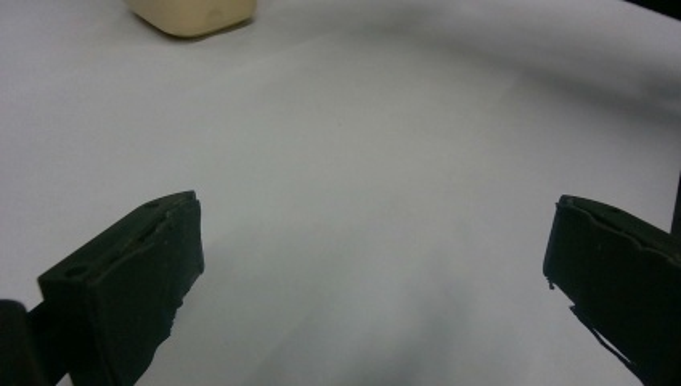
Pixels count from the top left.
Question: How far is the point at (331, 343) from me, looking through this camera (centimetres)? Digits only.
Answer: 13.2

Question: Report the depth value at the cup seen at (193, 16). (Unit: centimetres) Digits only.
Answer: 24.1

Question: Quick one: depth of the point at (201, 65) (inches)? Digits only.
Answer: 9.4

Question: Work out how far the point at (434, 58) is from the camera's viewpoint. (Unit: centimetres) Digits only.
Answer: 28.5

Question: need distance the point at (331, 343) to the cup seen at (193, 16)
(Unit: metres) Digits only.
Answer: 0.232

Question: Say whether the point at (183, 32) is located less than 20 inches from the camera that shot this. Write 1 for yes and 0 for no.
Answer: 1

